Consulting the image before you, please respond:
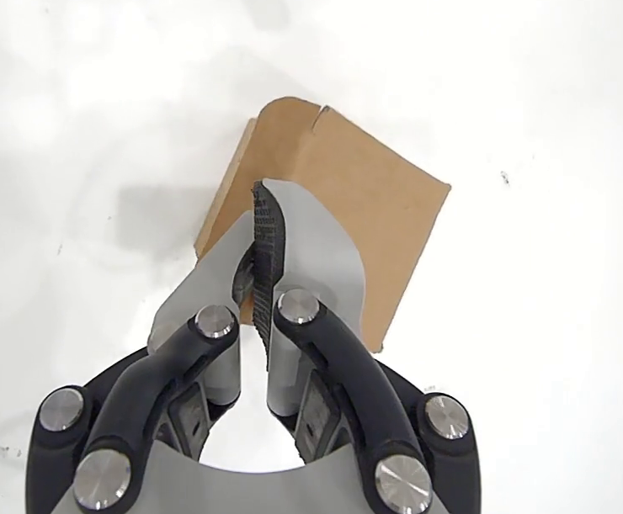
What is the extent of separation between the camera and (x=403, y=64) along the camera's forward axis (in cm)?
24.5

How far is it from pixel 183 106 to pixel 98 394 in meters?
0.172

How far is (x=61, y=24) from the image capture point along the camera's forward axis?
17.7cm

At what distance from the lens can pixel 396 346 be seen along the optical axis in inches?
11.65

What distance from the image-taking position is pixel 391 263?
17.9 cm

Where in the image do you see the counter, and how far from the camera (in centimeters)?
(9, 23), 17.0 centimeters

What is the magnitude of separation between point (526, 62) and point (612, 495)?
16.61 inches

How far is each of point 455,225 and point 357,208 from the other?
0.479ft

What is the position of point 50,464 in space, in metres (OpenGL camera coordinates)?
(-0.043, -0.034, -0.066)

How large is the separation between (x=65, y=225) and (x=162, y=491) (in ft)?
0.619

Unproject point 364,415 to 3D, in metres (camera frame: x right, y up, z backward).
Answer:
(0.007, -0.026, -0.070)

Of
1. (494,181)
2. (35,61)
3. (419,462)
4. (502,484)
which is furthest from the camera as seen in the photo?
(502,484)

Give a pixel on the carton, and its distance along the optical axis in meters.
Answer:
(364, 216), 0.168 meters

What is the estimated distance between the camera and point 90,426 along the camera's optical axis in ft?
0.235

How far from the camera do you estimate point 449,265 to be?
0.967ft

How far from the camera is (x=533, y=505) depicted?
0.388m

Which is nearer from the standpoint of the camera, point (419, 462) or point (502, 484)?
point (419, 462)

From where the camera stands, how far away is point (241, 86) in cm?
21.5

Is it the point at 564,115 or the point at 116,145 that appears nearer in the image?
the point at 116,145
